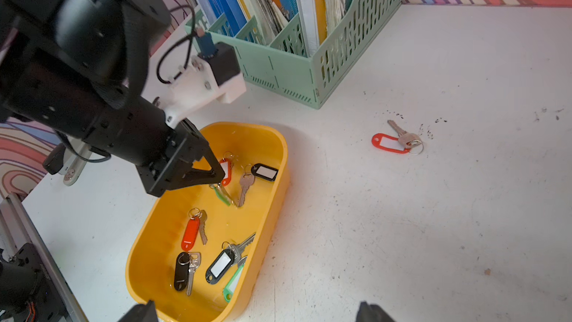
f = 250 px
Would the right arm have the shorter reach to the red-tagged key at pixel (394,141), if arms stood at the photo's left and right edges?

Yes

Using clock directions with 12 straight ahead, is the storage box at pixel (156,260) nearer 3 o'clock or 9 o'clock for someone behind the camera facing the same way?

9 o'clock

